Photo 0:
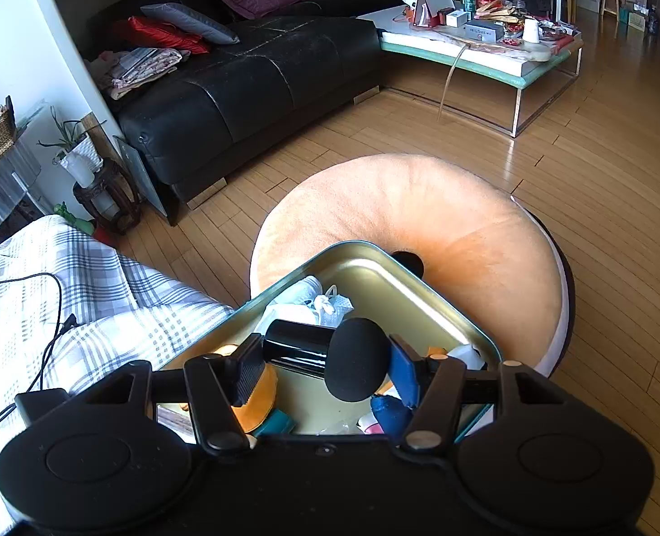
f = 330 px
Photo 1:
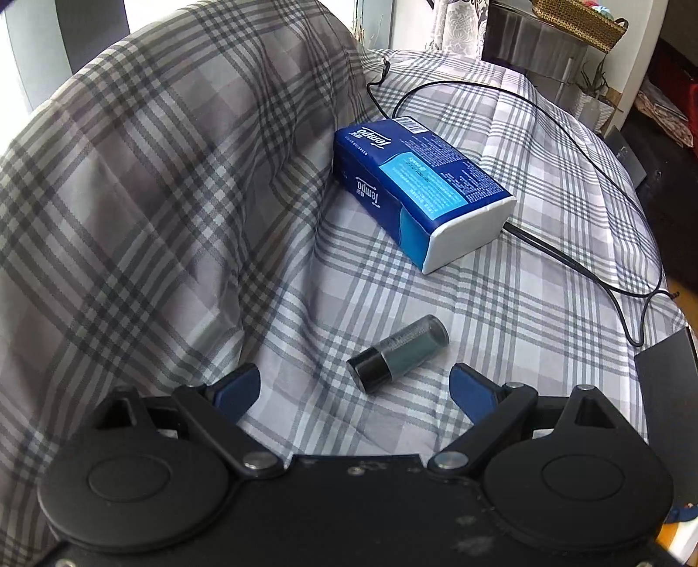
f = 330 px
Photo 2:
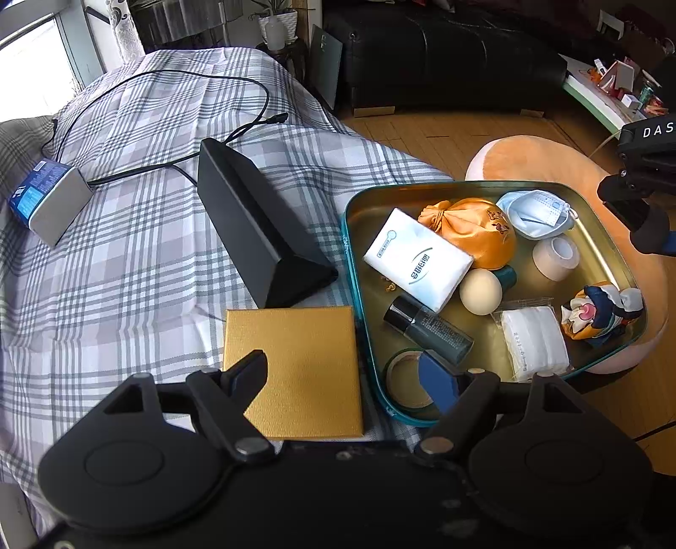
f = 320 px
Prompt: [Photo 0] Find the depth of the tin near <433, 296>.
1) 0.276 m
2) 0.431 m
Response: 1)

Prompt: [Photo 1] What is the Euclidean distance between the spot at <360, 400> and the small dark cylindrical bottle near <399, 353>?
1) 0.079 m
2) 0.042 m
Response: 2)

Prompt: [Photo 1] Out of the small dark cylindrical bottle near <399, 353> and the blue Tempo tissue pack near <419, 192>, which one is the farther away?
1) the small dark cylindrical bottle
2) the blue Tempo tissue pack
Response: 2)

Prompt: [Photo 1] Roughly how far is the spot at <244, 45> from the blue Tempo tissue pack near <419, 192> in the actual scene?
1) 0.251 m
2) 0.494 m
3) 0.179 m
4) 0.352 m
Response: 3)

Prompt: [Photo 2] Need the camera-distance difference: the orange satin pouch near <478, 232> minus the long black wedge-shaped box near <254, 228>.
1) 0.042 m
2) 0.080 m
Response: 1)

